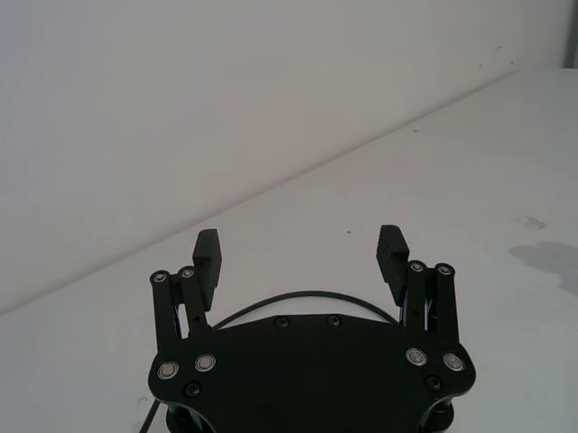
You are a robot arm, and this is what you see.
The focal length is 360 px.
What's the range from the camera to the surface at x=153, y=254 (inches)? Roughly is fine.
18 in
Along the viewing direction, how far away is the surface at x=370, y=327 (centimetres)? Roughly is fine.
12 cm
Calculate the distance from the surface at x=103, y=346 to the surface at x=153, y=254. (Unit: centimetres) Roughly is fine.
14 cm
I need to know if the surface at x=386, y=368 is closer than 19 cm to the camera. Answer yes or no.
yes
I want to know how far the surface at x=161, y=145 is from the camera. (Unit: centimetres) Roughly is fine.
44 cm
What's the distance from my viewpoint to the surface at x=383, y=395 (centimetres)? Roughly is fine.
10 cm
